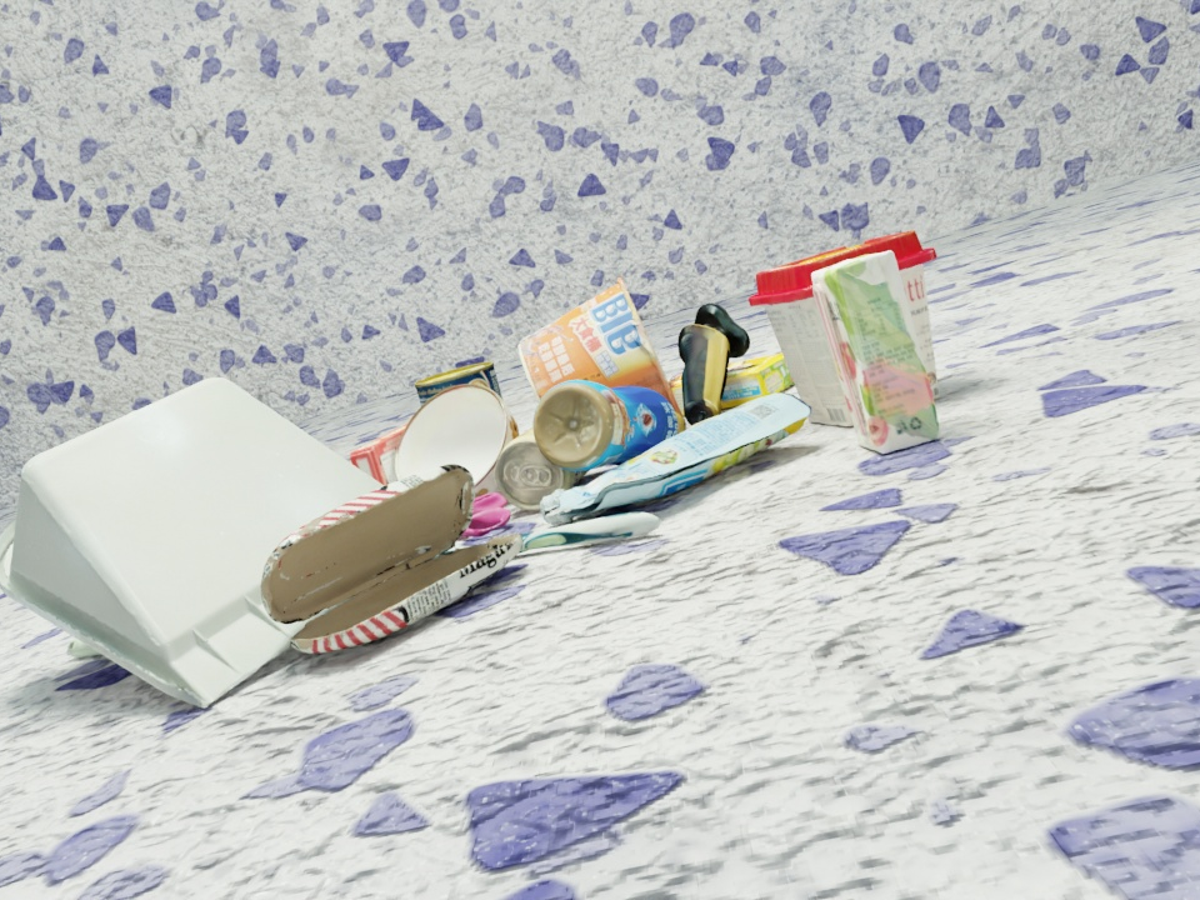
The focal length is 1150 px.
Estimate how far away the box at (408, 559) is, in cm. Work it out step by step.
Edges: (295, 650), (517, 534)
True span parallel to the image plane ≈ 14.6 cm
Span in the image = sqrt((517 - 295)^2 + (650 - 534)^2) = 250 px
Distance = focal length * true span / span in the image = 1150 * 14.6 / 250 = 67.2 cm
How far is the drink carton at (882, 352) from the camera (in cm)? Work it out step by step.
Edges: (849, 260), (906, 449)
True span parallel to the image plane ≈ 12.6 cm
Span in the image = sqrt((906 - 849)^2 + (449 - 260)^2) = 197 px
Distance = focal length * true span / span in the image = 1150 * 12.6 / 197 = 73.6 cm
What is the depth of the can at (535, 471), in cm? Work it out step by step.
Edges: (515, 438), (570, 487)
True span parallel to the image plane ≈ 5.8 cm
Span in the image = sqrt((570 - 515)^2 + (487 - 438)^2) = 74 px
Distance = focal length * true span / span in the image = 1150 * 5.8 / 74 = 90.1 cm
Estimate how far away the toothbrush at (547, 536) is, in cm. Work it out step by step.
Edges: (458, 546), (659, 517)
True span parallel to the image plane ≈ 13.0 cm
Span in the image = sqrt((659 - 458)^2 + (546 - 517)^2) = 203 px
Distance = focal length * true span / span in the image = 1150 * 13.0 / 203 = 73.6 cm
